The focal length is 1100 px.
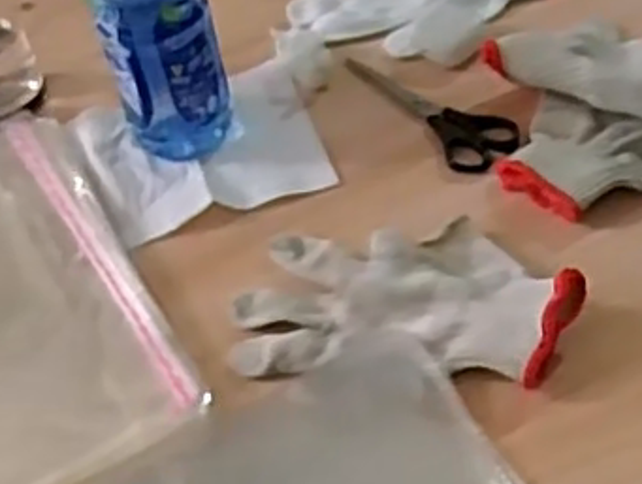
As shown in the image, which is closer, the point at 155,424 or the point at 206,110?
the point at 155,424

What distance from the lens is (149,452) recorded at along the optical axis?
0.56 meters

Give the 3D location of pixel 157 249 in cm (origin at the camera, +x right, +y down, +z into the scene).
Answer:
(-9.8, 0.4, 66.5)

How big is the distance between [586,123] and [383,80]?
14.9cm

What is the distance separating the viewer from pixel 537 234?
64.6 cm

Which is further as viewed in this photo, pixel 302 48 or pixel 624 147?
pixel 302 48

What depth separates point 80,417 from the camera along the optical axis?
0.58 meters

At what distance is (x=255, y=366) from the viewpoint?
59.9 cm

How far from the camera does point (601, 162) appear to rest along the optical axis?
654 millimetres

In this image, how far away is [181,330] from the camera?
619 mm

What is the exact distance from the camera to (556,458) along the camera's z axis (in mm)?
538

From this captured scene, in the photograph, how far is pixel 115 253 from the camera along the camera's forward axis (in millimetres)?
665

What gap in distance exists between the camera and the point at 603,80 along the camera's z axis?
67.8cm

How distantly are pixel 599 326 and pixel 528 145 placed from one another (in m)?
0.14

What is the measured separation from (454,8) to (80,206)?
0.990 ft

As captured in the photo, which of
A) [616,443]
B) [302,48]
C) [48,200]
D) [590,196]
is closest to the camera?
[616,443]

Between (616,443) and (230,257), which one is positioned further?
(230,257)

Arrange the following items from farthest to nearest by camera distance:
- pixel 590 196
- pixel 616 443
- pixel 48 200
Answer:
pixel 48 200, pixel 590 196, pixel 616 443

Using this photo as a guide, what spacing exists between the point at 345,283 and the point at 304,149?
13.2cm

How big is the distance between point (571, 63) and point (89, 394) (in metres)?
0.36

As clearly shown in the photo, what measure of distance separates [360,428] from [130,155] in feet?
0.88

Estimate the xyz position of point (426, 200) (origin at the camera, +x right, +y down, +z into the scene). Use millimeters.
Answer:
(65, -26, 673)

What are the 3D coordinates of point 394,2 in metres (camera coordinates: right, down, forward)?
(0.054, -0.176, 0.802)
